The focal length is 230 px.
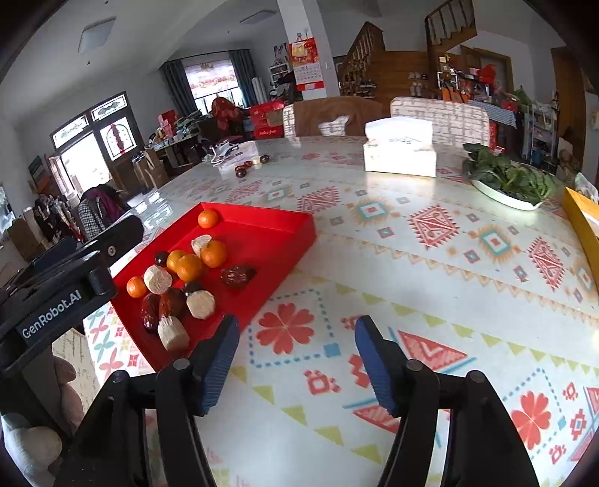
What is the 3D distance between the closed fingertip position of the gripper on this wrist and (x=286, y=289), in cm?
10.8

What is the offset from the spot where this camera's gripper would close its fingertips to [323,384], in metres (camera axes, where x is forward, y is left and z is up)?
(0.026, -0.020, -0.059)

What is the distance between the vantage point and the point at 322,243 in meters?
0.280

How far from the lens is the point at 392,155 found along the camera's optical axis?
36.2 cm

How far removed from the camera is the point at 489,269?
0.613 feet

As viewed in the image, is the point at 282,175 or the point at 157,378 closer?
the point at 157,378

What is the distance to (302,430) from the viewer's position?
0.130 m

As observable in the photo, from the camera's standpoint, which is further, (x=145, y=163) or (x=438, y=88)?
(x=145, y=163)

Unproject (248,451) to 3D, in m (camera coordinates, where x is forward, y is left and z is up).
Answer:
(0.122, 0.035, -0.141)

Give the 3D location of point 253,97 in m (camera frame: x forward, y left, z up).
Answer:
(5.664, 1.297, 4.911)

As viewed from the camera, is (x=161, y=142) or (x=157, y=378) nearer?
(x=157, y=378)

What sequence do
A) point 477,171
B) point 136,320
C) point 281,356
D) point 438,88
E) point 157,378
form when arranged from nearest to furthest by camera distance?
point 157,378, point 281,356, point 136,320, point 477,171, point 438,88

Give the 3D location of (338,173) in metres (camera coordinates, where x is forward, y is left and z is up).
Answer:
(0.434, -0.086, 0.170)

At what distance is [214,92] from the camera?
4728 millimetres

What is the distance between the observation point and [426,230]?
0.257 m

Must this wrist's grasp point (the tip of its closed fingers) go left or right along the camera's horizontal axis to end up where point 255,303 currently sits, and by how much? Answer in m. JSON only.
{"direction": "left", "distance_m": 0.040}

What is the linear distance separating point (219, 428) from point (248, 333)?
0.308 ft

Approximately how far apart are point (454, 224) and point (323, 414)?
0.274 meters

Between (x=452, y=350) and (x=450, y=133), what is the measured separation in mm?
855

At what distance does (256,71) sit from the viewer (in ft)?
17.541

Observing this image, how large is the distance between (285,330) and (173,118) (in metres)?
4.623

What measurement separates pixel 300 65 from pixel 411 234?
2749 mm

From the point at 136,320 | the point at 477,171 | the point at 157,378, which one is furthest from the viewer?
the point at 477,171

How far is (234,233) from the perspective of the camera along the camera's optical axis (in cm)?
33.4

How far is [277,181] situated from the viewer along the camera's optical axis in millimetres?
466

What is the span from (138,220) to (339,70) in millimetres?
3418

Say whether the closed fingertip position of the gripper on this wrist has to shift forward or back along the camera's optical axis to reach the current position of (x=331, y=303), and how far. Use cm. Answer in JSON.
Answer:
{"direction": "forward", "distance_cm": 8.2}
